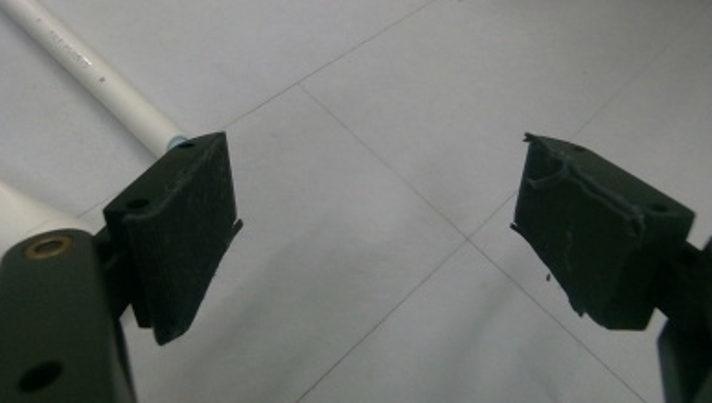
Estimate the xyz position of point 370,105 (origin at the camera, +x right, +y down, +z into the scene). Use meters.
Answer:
(0.006, -0.039, 0.161)

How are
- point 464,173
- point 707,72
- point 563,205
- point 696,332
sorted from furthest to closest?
1. point 707,72
2. point 464,173
3. point 563,205
4. point 696,332

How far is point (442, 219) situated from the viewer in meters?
0.139

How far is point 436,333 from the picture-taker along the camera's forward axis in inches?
4.76

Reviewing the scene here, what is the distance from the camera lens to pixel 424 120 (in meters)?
0.158

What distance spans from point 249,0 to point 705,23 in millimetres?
219

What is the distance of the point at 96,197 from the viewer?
0.446 feet

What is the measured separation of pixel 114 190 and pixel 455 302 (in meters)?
0.121

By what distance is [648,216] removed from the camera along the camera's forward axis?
0.215ft

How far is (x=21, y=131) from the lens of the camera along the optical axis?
5.80 inches

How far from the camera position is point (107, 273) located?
6.8 centimetres

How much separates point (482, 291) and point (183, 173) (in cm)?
9.5

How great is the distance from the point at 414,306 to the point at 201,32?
0.488ft

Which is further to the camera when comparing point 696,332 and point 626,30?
point 626,30

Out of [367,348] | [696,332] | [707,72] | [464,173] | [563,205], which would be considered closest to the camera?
[696,332]

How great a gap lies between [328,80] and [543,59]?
0.096 meters

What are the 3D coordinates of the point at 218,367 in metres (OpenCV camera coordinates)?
(-0.039, 0.047, 0.113)

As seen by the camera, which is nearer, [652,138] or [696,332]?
[696,332]

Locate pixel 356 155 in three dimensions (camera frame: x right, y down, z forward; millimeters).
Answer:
(0, -17, 149)

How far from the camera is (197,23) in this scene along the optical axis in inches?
7.06

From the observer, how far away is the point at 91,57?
0.496 ft

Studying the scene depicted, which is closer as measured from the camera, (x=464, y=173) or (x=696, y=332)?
(x=696, y=332)

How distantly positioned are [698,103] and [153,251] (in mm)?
211
